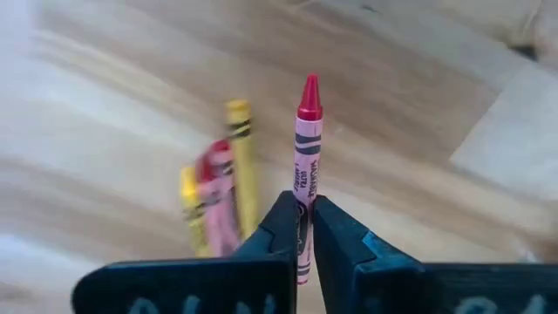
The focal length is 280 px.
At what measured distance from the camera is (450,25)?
97mm

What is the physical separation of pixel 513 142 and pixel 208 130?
12.5 centimetres

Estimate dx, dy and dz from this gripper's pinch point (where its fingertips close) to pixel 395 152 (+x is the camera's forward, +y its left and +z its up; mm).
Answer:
(10, -37, 21)

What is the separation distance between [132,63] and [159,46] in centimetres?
1.3

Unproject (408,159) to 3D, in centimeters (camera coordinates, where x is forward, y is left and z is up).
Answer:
(12.0, -5.3, 0.0)

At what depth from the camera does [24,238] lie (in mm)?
151

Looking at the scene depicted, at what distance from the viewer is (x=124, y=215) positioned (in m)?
0.141

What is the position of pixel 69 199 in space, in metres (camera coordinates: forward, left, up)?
(0.138, 0.105, -0.020)

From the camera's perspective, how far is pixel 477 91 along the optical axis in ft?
0.348

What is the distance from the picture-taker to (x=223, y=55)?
4.12 inches

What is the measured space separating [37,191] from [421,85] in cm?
18.1

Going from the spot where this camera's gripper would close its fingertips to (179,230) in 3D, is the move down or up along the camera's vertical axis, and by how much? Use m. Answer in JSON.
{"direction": "down", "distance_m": 0.018}

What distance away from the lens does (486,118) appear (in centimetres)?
11.1

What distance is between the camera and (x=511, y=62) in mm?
101

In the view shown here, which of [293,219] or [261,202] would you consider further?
[261,202]

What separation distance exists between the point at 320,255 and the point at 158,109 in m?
0.085

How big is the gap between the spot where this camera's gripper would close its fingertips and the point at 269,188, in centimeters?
2.7

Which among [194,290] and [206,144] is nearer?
[194,290]

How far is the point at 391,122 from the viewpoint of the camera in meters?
0.113

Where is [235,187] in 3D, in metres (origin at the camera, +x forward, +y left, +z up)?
(0.126, 0.021, -0.013)

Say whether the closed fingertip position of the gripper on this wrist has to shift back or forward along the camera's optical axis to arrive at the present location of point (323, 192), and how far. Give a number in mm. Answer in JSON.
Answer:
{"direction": "forward", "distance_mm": 20}

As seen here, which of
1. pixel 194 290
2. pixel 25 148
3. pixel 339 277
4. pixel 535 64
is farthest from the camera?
pixel 25 148

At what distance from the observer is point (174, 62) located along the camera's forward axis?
0.107 m

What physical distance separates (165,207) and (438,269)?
12.7 centimetres

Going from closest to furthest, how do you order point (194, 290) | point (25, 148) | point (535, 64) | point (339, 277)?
point (194, 290), point (339, 277), point (535, 64), point (25, 148)

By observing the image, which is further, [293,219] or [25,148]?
[25,148]

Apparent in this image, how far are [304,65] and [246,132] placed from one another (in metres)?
0.034
